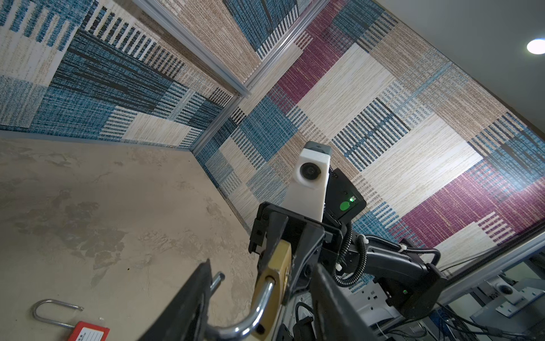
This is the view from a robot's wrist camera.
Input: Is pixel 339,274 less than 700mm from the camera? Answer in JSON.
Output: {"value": true}
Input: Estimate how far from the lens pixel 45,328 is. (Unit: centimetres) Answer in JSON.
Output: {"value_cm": 26.9}
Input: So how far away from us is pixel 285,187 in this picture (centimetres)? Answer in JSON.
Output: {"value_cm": 82.9}
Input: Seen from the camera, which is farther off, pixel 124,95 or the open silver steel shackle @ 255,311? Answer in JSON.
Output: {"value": "pixel 124,95"}
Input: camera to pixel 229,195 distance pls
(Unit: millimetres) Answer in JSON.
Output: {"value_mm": 931}
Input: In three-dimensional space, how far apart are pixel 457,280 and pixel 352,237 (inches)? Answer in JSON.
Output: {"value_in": 23.8}
